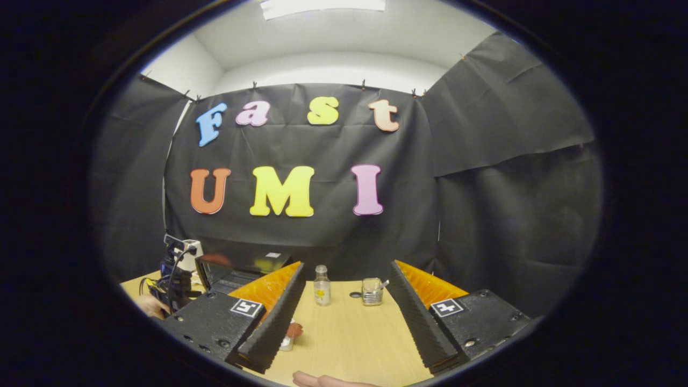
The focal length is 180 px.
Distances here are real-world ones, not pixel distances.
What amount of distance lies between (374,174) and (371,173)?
0.019m

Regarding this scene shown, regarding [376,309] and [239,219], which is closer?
[376,309]

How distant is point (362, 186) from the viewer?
36.34 inches

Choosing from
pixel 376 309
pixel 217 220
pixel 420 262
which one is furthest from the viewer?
pixel 420 262

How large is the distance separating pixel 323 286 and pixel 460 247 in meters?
0.679

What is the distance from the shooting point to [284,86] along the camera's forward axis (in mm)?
895

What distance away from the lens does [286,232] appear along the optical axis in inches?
33.56

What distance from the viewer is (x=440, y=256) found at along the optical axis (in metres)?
0.839

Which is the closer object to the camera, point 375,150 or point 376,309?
point 376,309

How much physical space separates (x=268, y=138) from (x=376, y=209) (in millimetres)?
771

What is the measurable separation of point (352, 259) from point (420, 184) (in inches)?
24.69

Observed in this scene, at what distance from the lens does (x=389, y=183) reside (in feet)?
3.078

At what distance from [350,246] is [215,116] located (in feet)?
4.182

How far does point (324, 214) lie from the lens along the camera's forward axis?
0.890m

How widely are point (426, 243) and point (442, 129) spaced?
783 millimetres

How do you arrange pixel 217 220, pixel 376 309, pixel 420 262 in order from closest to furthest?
pixel 376 309
pixel 217 220
pixel 420 262

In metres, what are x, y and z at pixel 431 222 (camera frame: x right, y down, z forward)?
(0.514, 0.170, 0.917)

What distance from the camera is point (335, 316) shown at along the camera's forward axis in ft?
1.517

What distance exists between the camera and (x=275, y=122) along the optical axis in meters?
0.890

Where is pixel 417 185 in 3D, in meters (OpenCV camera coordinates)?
(0.429, -0.082, 0.945)

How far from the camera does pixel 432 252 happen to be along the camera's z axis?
0.904 meters

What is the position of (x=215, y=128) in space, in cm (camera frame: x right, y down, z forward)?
(-83.7, -50.7, 77.9)

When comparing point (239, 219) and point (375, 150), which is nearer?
point (239, 219)
